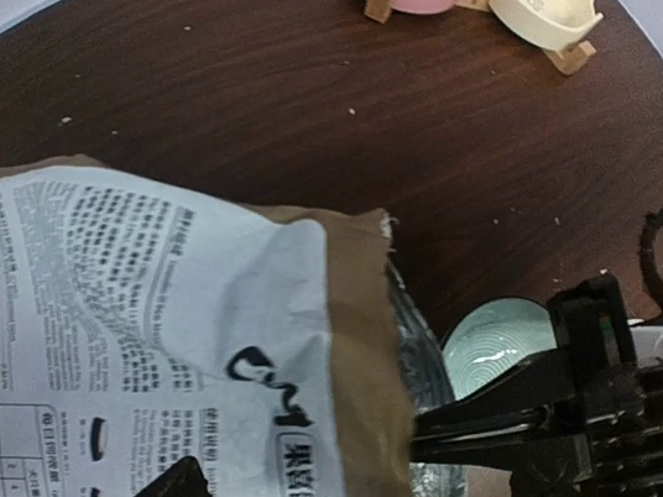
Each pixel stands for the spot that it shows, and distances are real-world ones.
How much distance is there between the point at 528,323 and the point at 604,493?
160 millimetres

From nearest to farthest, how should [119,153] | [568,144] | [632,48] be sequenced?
1. [119,153]
2. [568,144]
3. [632,48]

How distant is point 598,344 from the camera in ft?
0.434

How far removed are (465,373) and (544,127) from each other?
25.6cm

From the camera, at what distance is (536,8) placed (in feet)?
1.245

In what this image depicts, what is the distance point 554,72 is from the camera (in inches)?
15.22

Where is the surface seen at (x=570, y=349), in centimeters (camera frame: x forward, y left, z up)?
(13.5, -9.0, -3.7)

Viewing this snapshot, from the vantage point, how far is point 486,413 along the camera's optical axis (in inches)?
5.77

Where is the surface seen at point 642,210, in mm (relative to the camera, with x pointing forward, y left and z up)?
(358, -330, 45)

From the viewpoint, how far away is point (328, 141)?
0.327m

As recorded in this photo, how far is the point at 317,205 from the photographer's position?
0.312 meters

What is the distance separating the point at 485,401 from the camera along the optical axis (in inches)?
5.84

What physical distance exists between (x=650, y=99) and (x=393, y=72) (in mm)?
361

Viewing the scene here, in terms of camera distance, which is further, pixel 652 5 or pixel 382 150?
pixel 652 5

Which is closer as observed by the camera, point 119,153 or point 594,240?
point 119,153

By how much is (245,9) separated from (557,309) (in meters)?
0.373

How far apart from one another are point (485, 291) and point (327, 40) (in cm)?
26.3

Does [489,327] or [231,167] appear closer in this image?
[489,327]

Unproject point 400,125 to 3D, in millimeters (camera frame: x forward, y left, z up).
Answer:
(339, -57, 104)

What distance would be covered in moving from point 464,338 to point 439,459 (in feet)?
0.358

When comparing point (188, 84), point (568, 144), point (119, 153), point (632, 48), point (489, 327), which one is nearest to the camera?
point (489, 327)

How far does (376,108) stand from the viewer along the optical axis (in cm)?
34.1

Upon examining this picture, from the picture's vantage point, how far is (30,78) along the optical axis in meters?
0.313
